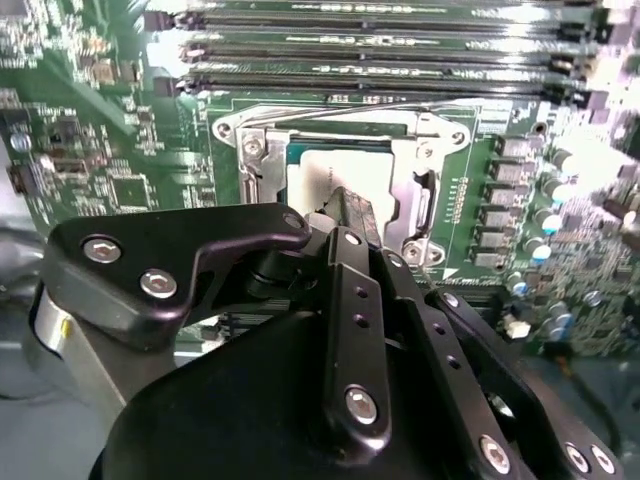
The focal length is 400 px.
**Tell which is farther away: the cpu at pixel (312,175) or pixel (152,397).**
cpu at pixel (312,175)

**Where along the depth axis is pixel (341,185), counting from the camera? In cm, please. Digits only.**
16.5

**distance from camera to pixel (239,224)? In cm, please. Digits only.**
10.3

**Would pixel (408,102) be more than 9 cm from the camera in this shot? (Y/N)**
Y

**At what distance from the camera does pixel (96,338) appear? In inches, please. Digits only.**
2.8

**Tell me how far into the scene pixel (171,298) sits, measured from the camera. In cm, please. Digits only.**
7.3

